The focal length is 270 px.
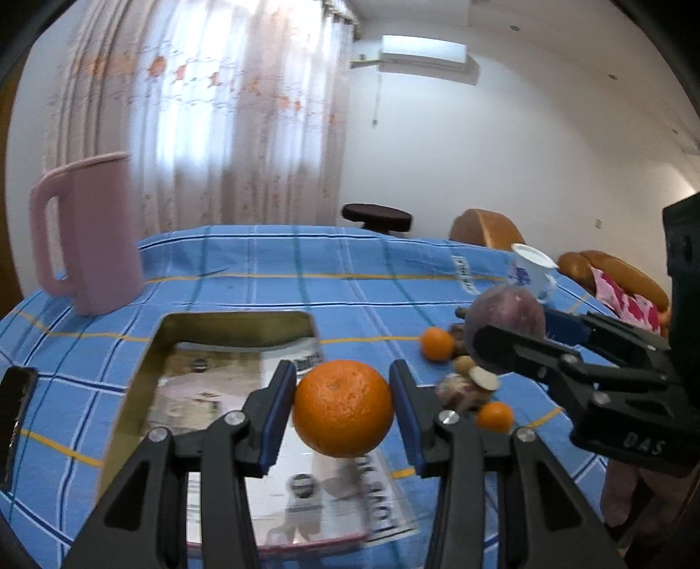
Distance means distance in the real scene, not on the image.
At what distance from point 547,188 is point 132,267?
299.9cm

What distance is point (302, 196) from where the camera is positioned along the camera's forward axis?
200.9 centimetres

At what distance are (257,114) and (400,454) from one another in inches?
61.75

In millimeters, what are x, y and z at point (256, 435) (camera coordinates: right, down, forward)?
(-26, 41, 70)

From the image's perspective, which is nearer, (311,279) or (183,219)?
(311,279)

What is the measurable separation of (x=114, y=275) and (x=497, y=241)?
1535 millimetres

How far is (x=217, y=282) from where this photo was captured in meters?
0.373

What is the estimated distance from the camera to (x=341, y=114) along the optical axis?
2056 mm

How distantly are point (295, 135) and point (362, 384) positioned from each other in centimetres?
196.3

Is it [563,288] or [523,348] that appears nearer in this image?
[523,348]

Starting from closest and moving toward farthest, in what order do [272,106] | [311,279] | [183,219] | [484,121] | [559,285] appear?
[311,279]
[559,285]
[183,219]
[272,106]
[484,121]

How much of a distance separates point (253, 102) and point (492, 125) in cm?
211.1

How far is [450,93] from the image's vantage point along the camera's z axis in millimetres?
1816

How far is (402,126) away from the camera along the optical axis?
2119mm

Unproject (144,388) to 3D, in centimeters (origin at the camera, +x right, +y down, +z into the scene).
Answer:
(-15.6, 7.0, 16.0)

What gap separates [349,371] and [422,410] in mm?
41

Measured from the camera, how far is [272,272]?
40.9 centimetres

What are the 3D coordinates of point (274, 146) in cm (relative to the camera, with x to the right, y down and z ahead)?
(-42.1, -95.0, 143.0)

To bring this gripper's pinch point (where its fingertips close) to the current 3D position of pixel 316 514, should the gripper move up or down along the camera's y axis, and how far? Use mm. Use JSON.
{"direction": "down", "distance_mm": 99}

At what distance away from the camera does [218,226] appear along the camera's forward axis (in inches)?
17.05

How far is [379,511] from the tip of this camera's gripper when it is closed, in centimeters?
10.5

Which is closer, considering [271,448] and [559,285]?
[271,448]

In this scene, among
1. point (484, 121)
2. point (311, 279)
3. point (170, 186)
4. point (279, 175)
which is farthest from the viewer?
point (484, 121)

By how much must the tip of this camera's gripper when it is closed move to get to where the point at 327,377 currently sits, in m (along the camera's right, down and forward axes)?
(-0.006, -0.001, -0.019)

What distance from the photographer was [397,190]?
2.413 meters

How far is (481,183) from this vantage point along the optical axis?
6.961 feet

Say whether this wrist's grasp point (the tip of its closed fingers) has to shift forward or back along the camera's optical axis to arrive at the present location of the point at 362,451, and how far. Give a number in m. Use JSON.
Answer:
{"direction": "back", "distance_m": 0.030}
